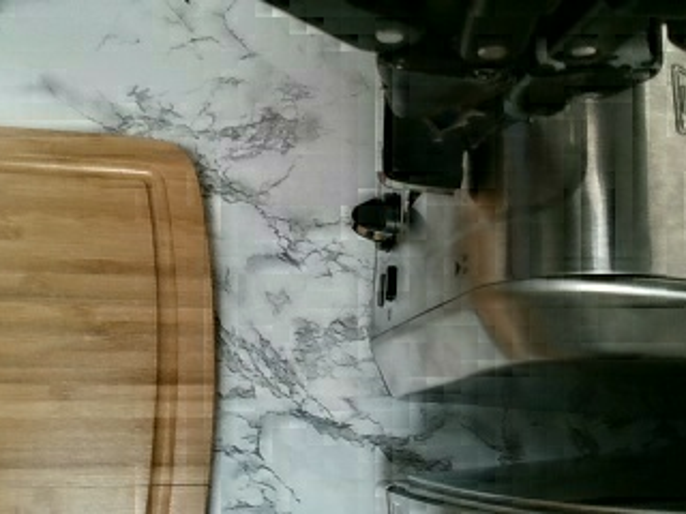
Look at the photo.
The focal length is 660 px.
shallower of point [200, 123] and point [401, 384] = point [401, 384]
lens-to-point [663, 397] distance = 368 mm
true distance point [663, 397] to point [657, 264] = 224 mm
